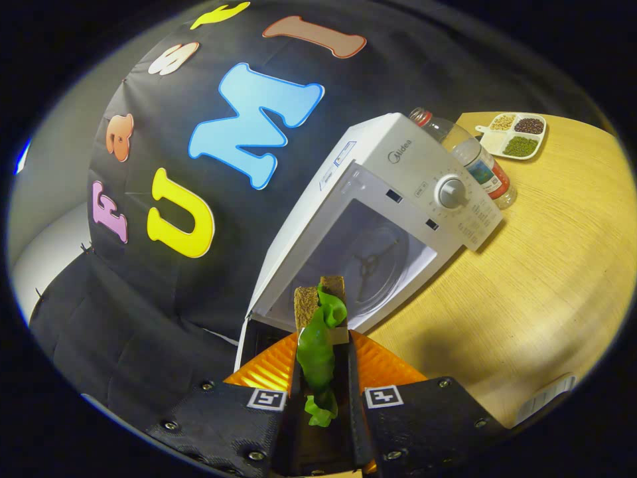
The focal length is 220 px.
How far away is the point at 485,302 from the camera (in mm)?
216

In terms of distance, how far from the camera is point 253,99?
1.422ft

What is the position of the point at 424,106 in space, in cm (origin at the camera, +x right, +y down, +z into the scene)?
(27.9, -41.3, 42.6)

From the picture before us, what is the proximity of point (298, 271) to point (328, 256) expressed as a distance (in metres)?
0.050

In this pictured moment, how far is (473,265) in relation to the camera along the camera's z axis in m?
0.267

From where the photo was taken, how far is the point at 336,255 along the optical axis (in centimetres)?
30.6

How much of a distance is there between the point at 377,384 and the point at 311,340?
4.0cm

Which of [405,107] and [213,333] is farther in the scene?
[213,333]

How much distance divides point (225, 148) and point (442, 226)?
560 millimetres

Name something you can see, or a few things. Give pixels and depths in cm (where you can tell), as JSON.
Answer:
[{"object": "clear plastic bottle", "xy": [479, 162]}, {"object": "white divided dish", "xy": [515, 135]}, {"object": "white microwave", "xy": [399, 179], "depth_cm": 20.9}, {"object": "wooden table", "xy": [559, 279]}, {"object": "glass turntable", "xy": [369, 265]}]

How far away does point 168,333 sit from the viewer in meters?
0.702

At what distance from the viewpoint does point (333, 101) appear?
1.444 feet

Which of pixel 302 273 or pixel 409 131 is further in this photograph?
pixel 302 273

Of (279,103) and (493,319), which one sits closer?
(493,319)

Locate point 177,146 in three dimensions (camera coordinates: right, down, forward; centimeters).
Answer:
(-43.1, -32.8, 50.2)

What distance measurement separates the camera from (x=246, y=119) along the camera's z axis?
466 mm

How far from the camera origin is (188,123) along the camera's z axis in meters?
0.464

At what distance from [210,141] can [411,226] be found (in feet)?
1.864
